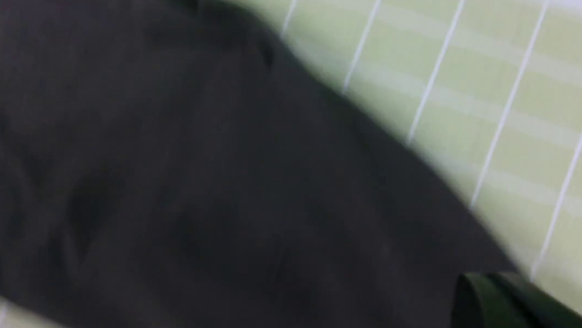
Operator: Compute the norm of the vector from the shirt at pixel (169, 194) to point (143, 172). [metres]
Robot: 0.021
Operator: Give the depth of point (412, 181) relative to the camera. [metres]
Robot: 0.289
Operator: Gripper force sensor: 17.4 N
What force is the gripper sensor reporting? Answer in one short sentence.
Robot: The gripper force sensor reads 17.4 N.
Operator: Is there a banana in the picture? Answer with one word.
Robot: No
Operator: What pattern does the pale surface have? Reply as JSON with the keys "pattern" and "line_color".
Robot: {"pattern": "grid of lines", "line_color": "white"}
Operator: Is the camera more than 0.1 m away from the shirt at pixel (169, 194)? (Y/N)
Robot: Y.
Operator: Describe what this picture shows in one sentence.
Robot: A blurry close-up shows a dark piece of fabric lying on a pale green surface with white lines, with a dark object at the bottom right edge.
